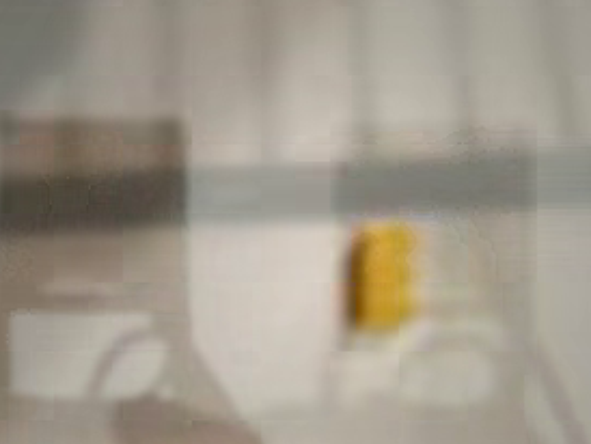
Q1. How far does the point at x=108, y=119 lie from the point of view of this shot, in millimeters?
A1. 222 mm

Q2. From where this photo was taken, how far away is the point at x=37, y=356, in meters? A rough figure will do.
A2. 0.20 m

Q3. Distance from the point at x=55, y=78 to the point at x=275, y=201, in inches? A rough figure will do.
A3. 3 in

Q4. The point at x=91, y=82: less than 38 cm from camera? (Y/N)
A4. Y

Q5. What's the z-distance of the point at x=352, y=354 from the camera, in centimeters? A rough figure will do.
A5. 21 cm

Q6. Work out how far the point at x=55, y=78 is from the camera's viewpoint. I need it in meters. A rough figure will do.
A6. 0.22 m

